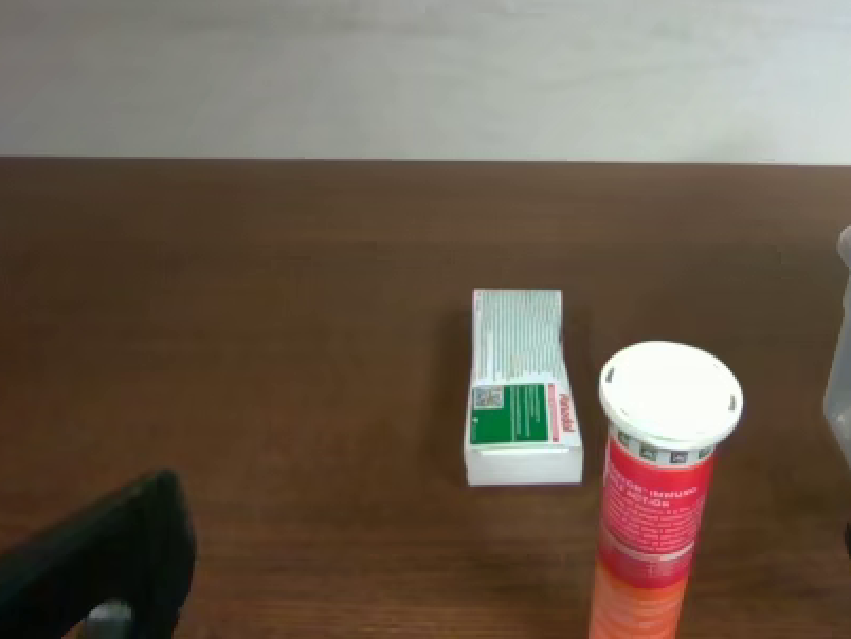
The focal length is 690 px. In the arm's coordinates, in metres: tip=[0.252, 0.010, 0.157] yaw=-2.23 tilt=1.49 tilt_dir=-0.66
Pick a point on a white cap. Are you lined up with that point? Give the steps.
White cap: at (670, 392)
Where the gripper would land, going straight down: below the picture
Offset right in the picture ≈ 0.035 m
Offset up in the picture ≈ 0.059 m
Picture right, in the arm's axes = (cos(yaw), sin(yaw)) = (cos(-2.23), sin(-2.23)) = (-0.612, -0.790)
Picture up, in the arm's axes = (-sin(yaw), cos(yaw)) = (0.790, -0.612)
Move = offset right · picture right + offset up · picture up = 0.035 · (-0.612, -0.790) + 0.059 · (0.790, -0.612) = (0.025, -0.064) m
Goal = tip + move = (0.252, 0.010) + (0.025, -0.064) = (0.277, -0.054) m
Distance to move = √(0.025² + (-0.064)²) = 0.069 m
Lined up (within 0.02 m)? 0.069 ≥ 0.02, so no
